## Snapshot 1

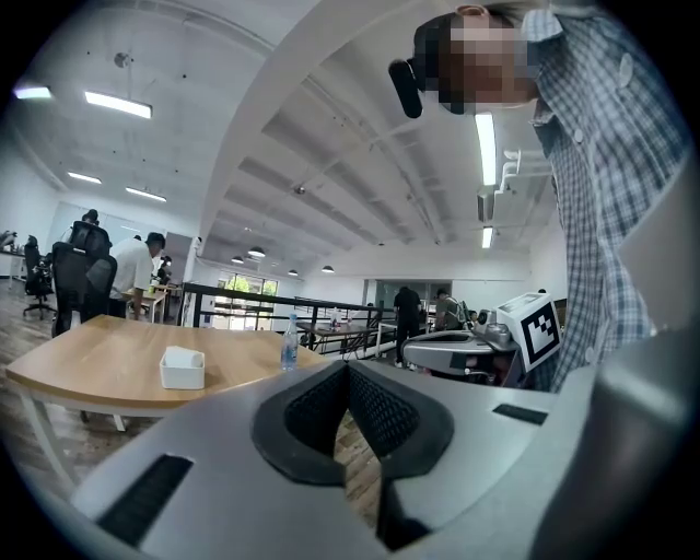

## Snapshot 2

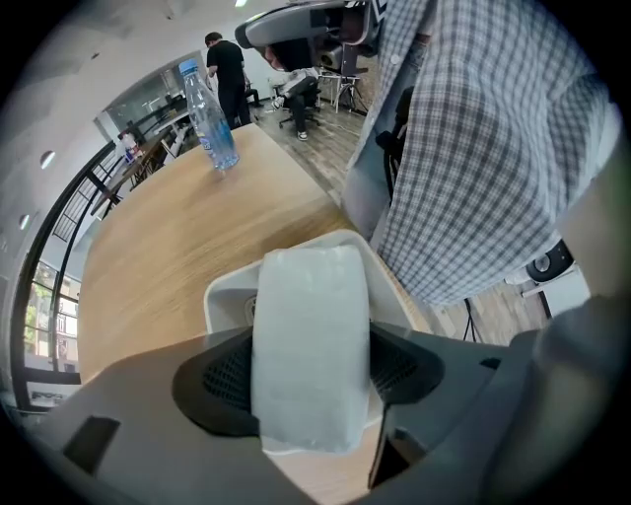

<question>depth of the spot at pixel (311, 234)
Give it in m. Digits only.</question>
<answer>0.20</answer>
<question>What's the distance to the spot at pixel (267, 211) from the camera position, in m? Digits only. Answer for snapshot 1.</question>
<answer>4.23</answer>
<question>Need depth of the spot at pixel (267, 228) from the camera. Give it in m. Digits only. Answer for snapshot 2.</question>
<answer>0.20</answer>
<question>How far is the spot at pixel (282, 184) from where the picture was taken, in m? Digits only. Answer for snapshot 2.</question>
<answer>0.24</answer>
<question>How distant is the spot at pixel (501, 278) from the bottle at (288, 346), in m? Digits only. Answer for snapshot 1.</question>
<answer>5.43</answer>
